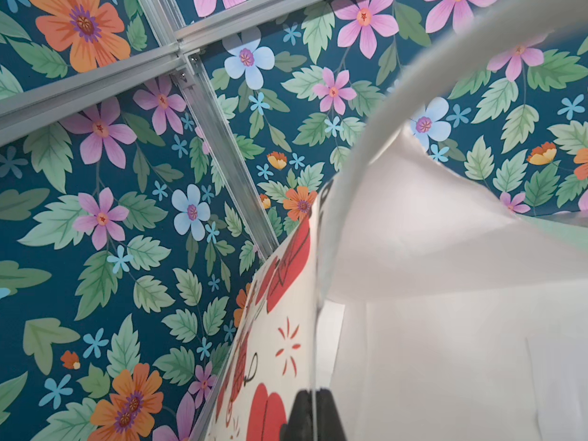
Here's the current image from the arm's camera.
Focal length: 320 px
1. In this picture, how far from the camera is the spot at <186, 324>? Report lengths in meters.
Around 0.496 meters
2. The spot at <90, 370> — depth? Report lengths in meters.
Around 0.366 meters
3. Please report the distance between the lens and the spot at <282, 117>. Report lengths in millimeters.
Around 555 millimeters
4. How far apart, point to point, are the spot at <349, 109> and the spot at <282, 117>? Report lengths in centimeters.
Around 11.6 centimeters
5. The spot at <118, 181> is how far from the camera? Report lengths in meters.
Around 0.425 meters
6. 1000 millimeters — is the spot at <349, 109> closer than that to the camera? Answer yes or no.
Yes
